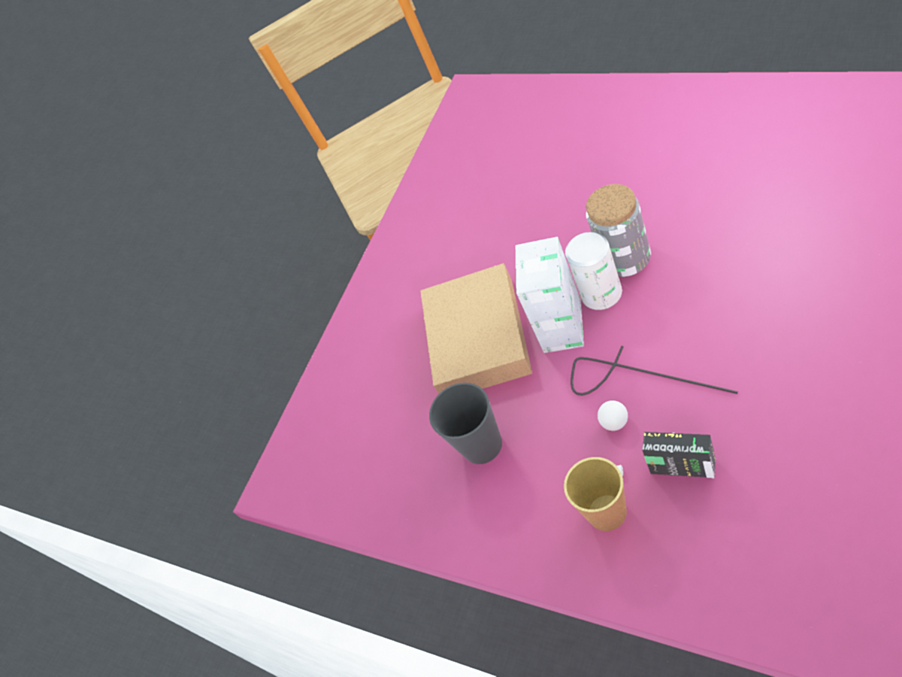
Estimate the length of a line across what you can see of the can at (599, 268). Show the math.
Real span ≈ 6.4 cm
Edges: (574, 277), (614, 264)
Apparent span = √((614 − 574)² + (277 − 264)²) = 42 px
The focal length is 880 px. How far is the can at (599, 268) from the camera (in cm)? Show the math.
Depth = focal length × real span / apparent span = 880 × 6.4 / 42 = 134.1 cm
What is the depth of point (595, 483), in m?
1.211
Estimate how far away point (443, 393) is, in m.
1.292
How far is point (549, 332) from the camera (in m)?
1.359
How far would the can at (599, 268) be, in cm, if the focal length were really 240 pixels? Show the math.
Depth = focal length × real span / apparent span = 240 × 6.4 / 42 = 36.6 cm
